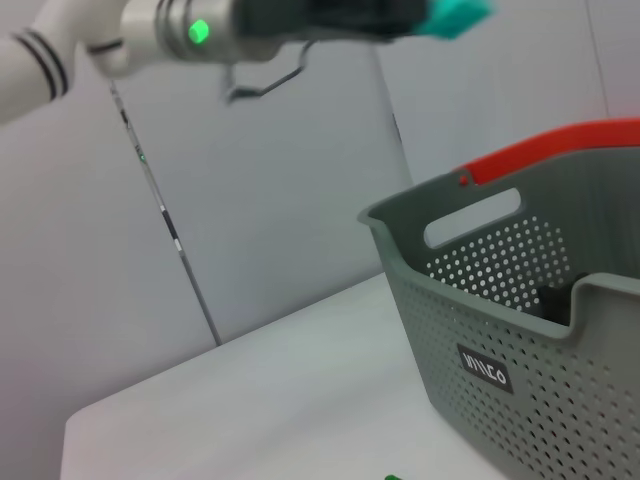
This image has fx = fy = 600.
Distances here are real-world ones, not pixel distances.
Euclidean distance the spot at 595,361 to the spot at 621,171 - 32 centimeters.
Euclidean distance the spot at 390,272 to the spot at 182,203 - 46 centimeters.
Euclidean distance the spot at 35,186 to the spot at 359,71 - 48 centimeters.
